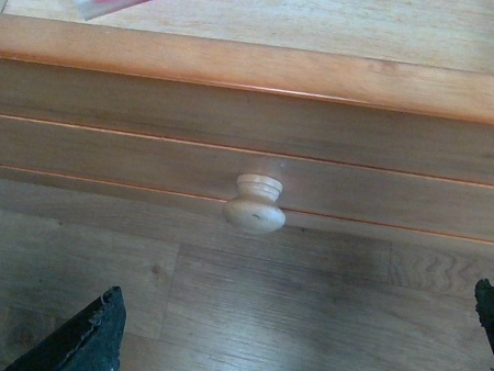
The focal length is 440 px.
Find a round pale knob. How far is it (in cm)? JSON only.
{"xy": [253, 212], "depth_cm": 16.3}
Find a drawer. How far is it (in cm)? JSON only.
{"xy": [472, 211], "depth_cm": 16.5}
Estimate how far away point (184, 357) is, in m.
0.471
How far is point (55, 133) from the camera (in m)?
0.161
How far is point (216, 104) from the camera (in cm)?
11.8
